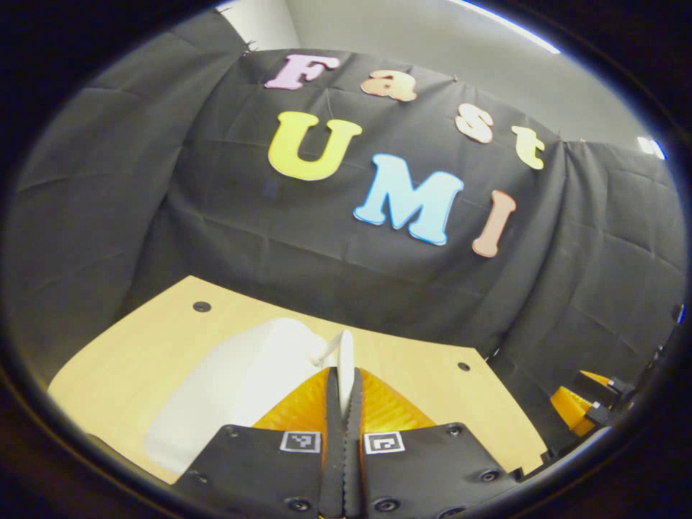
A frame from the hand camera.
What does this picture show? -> It shows a gripper over a light wooden table, with colourful letters on a black cloth backdrop behind it.
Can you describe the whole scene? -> A fisheye view looks past a black and orange gripper toward a light wooden table with a white patch on its surface. Black cloth hangs around the table, and large colourful letters on it spell "Fast UMI". Part of another black and orange device is visible at the right.
20 centimetres: is the spot at column 345, row 353 farther than that from the camera? -> No.
Is it the spot at column 325, row 260 or the table at column 172, row 339 that's closer to the camera? -> The table at column 172, row 339.
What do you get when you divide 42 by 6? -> Dividing 42 by 6 gives 7.
Checking: how far is the spot at column 510, row 161 from my camera right now in cm? -> About 75.9 centimetres.
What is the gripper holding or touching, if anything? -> It seems to be holding a thin white object between its fingers.
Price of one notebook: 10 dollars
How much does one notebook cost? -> 10 dollars
How far off is the spot at column 345, row 353 from the table at column 172, row 339 in cm? -> About 53.0 centimetres.
